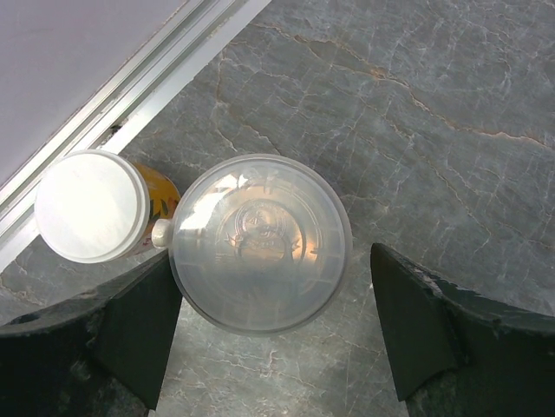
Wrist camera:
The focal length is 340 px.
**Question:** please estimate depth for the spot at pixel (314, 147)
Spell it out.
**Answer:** Twenty-six centimetres

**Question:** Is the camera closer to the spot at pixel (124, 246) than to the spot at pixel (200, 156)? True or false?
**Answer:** True

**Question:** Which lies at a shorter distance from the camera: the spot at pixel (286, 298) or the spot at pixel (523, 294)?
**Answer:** The spot at pixel (286, 298)

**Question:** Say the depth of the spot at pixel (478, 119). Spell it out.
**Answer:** Twenty-six centimetres

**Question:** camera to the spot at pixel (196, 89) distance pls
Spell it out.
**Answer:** Twenty-seven centimetres

